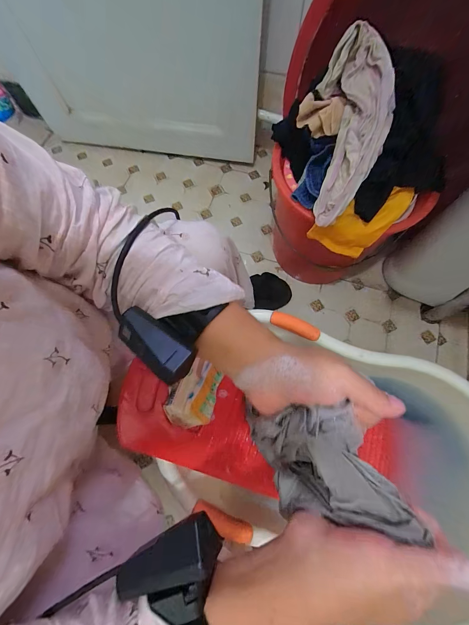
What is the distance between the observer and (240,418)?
0.42 m

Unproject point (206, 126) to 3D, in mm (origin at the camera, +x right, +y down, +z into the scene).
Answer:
(-81, -539, 762)

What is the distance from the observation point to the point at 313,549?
7.25 inches

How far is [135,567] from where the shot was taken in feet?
0.60

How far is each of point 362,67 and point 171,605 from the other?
64.9 cm

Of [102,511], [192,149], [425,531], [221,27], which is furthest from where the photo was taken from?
[192,149]

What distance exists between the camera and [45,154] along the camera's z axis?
7.69 inches

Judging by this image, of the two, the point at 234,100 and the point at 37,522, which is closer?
the point at 37,522

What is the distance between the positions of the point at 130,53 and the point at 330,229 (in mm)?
393

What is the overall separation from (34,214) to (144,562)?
25.1cm

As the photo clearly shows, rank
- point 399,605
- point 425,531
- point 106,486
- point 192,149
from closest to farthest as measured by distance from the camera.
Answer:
point 399,605 < point 425,531 < point 106,486 < point 192,149

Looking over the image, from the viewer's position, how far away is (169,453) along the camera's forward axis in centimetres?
39.2

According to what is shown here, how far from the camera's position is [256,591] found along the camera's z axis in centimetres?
17.6

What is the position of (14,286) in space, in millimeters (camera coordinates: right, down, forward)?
(-152, -18, 183)

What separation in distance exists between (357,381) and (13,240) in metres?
0.26

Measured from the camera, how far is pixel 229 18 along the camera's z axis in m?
0.35

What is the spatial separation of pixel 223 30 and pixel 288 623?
64.5cm

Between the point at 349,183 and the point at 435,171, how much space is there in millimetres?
202

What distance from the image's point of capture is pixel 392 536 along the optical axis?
0.18m

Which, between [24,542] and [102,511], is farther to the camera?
[102,511]

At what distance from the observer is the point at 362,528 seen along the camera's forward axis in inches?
7.36

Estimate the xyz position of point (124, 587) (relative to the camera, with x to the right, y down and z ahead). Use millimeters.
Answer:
(-75, 187, 179)
